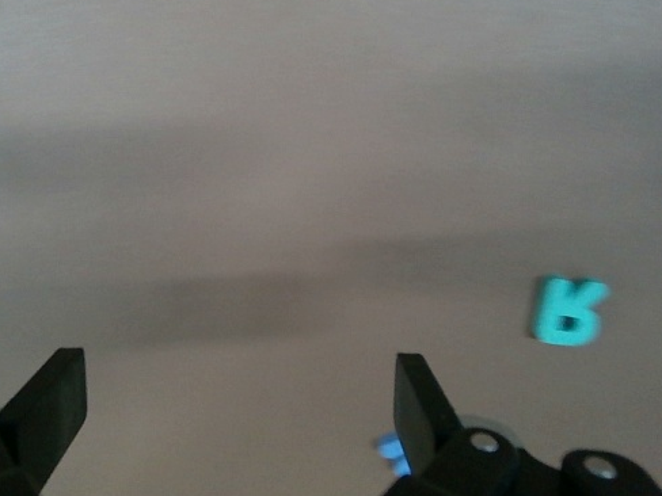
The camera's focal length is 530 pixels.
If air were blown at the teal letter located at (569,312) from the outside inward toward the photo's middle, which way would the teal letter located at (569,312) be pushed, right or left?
left
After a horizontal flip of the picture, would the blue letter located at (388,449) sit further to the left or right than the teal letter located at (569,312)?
right
